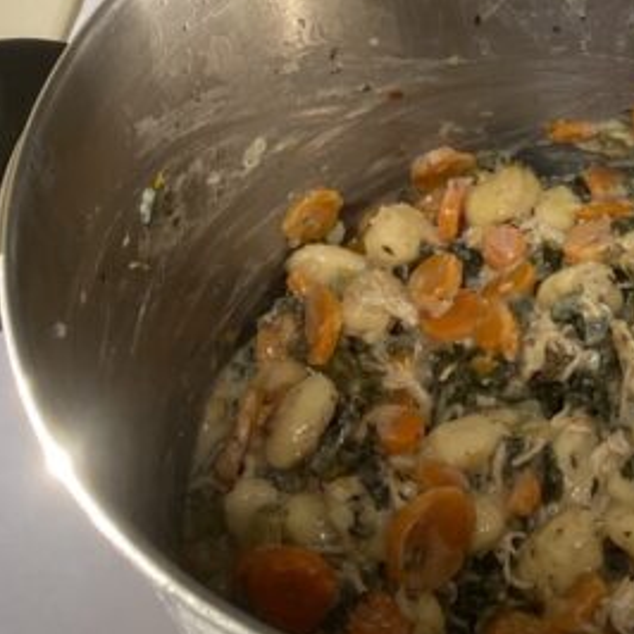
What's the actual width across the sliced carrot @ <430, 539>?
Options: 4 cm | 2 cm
2 cm
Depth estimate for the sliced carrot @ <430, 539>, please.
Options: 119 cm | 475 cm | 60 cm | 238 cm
60 cm
